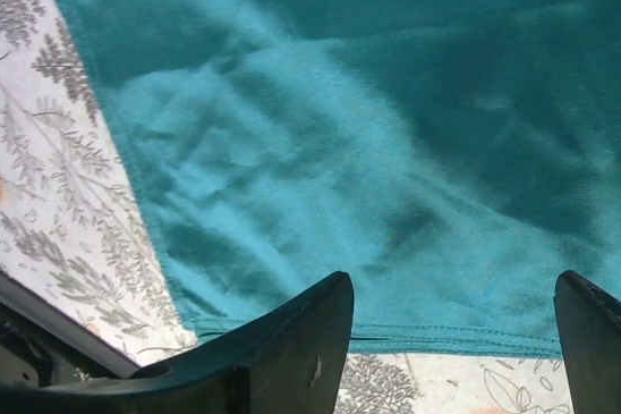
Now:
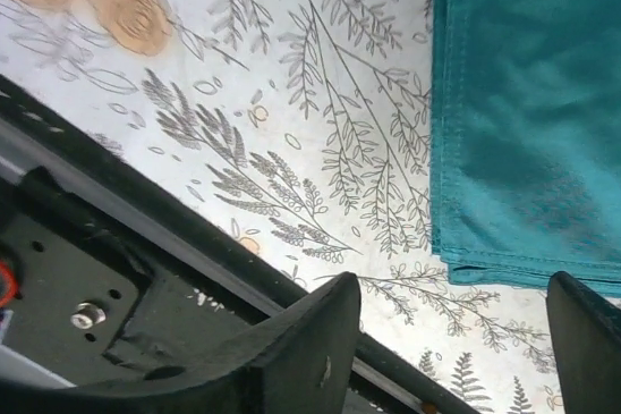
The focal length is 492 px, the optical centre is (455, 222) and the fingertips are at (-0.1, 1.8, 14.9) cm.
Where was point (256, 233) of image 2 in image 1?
[93, 319]
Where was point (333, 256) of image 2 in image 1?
[140, 333]
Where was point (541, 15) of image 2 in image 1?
[169, 129]
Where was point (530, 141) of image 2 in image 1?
[207, 223]
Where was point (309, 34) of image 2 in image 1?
[65, 171]
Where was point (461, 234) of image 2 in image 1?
[188, 306]
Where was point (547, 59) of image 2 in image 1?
[186, 159]
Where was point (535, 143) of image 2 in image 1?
[210, 225]
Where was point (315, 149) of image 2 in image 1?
[98, 251]
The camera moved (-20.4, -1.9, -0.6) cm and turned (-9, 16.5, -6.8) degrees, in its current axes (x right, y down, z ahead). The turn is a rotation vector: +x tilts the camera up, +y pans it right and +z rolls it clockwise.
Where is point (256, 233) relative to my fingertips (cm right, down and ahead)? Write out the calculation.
In image 1: (93, 319)
Lens distortion: small
With the camera's turn undone = (93, 319) rotated by (9, -16.5, 6.8) degrees = (-193, 192)
Parallax in x = -193 - 256 = -449 px
Pixels from centre = -193 - 455 = -648 px
Depth = (focal length * move right - pixels from centre * move ahead) / parallax = (492 * (-20.4) - (-648) * (-0.6)) / (-449) = (-10036.8 - 388.8) / (-449) = -10425.6 / (-449) = 23.2 cm
Right of the camera = (x - centre x) * depth / focal length = (256 - 455) * 23.2 / 492 = -9.4 cm
Down from the camera = (y - centre y) * depth / focal length = (233 - 222) * 23.2 / 492 = 0.5 cm
From the fingertips = (right, down, depth) - fingertips = (-9.4, 0.5, 23.2) - (-0.1, 1.8, 14.9) = (-9.3, -1.3, 8.3) cm
Would closing now pinch that exact spot? no
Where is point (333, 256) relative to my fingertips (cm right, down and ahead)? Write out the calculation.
In image 1: (140, 333)
Lens distortion: small
With the camera's turn undone = (140, 333) rotated by (9, -16.5, 6.8) degrees = (-113, 216)
Parallax in x = -113 - 333 = -446 px
Pixels from centre = -113 - 455 = -568 px
Depth = (focal length * move right - pixels from centre * move ahead) / parallax = (492 * (-20.4) - (-568) * (-0.6)) / (-446) = (-10036.8 - 340.8) / (-446) = -10377.6 / (-446) = 23.3 cm
Right of the camera = (x - centre x) * depth / focal length = (333 - 455) * 23.3 / 492 = -5.8 cm
Down from the camera = (y - centre y) * depth / focal length = (256 - 222) * 23.3 / 492 = 1.6 cm
From the fingertips = (right, down, depth) - fingertips = (-5.8, 1.6, 23.3) - (-0.1, 1.8, 14.9) = (-5.7, -0.2, 8.4) cm
Would closing now pinch that exact spot? no
